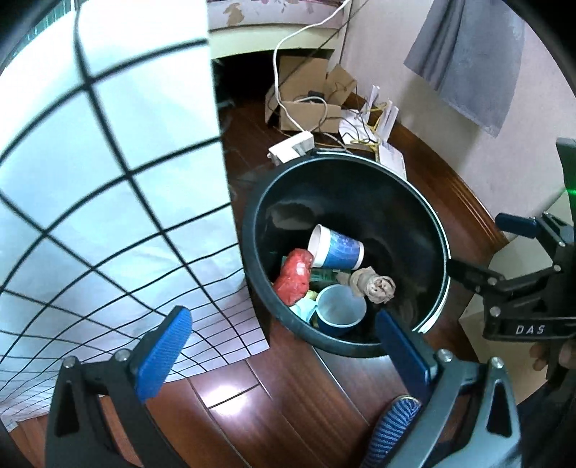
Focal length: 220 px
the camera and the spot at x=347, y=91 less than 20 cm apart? no
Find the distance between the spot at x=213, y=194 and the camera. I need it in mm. 99 mm, roughly.
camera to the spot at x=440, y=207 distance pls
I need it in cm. The camera is 55.6 cm from the spot at x=440, y=207.
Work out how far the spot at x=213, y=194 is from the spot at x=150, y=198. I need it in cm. Estimated: 3.1 cm.
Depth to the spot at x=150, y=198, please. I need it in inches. I'd say 3.1 in.
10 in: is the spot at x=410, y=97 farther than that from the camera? yes
